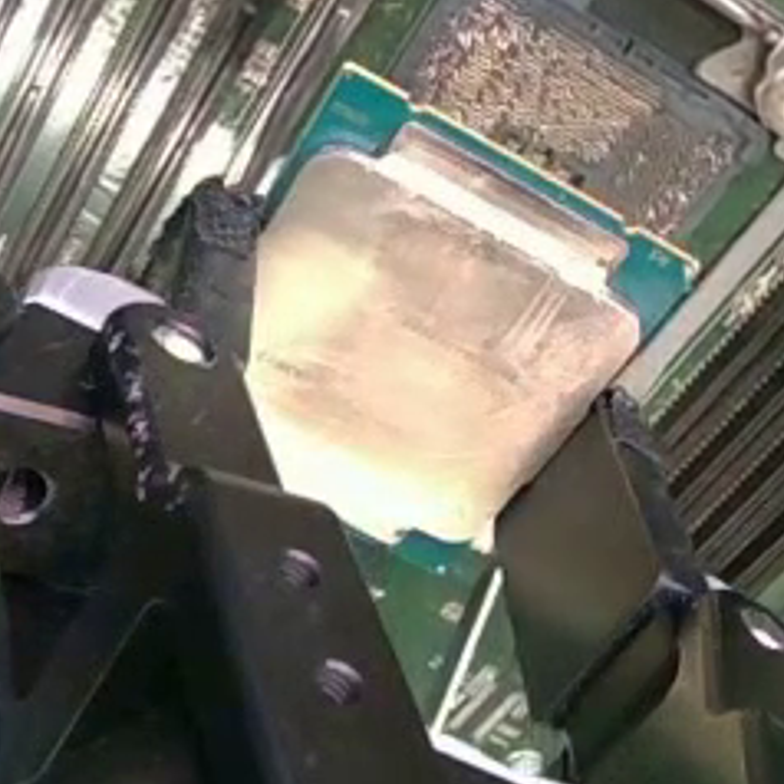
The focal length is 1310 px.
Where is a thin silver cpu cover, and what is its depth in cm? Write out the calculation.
Location: (443, 327)
Endpoints: (261, 260), (569, 425)
Apparent size = sqrt((569 - 261)**2 + (425 - 260)**2) = 349 px
True size ~ 4.0 cm
Distance from the camera = focal length * true size / apparent size = 1310 * 4.0 / 349 = 15.0 cm
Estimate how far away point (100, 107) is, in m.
0.185
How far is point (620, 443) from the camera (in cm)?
14.3
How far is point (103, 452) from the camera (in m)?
0.106
